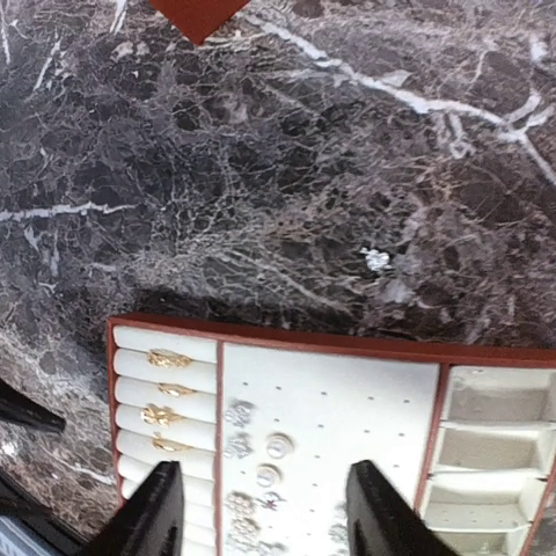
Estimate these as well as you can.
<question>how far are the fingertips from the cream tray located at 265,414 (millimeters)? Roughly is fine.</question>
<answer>66</answer>
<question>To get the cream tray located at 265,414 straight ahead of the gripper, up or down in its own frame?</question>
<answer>down</answer>
